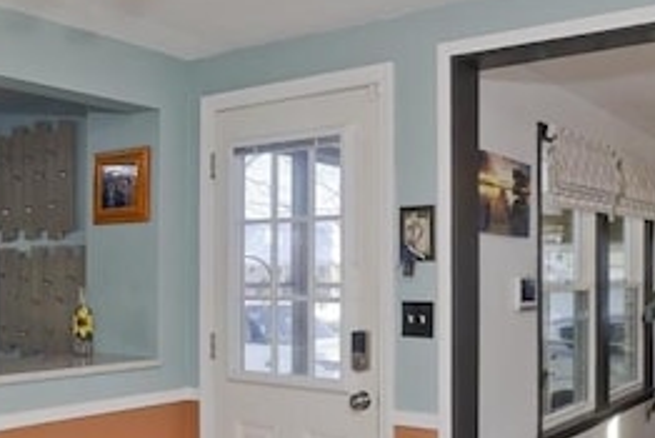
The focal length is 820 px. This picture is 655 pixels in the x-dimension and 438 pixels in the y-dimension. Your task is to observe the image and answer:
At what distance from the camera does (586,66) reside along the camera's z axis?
3495 millimetres

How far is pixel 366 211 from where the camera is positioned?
2.97 metres

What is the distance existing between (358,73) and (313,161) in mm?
372

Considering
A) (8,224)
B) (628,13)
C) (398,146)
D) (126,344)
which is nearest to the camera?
(628,13)

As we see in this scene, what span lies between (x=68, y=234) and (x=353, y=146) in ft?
5.20

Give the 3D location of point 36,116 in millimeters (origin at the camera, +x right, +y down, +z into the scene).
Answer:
(-1431, -493, 4207)

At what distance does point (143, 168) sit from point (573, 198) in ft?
6.48

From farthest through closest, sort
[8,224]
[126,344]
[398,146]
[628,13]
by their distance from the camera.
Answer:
[8,224] → [126,344] → [398,146] → [628,13]

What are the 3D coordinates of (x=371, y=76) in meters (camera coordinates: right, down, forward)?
(0.16, -0.49, 2.95)

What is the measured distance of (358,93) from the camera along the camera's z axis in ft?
9.86

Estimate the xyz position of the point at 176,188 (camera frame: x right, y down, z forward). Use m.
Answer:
(-0.62, -0.12, 3.48)

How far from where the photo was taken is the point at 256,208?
10.8 ft

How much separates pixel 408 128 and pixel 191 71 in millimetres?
1106

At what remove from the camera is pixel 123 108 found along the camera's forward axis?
3438mm

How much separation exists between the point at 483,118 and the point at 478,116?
32cm

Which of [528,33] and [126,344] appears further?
[126,344]

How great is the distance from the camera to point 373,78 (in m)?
2.95

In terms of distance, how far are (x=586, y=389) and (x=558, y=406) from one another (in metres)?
0.36

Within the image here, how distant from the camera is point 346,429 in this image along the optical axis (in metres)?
2.96

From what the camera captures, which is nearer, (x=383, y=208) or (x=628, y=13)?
(x=628, y=13)

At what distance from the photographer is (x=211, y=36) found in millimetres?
3254

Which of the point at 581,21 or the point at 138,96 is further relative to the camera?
the point at 138,96

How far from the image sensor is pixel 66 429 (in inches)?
120
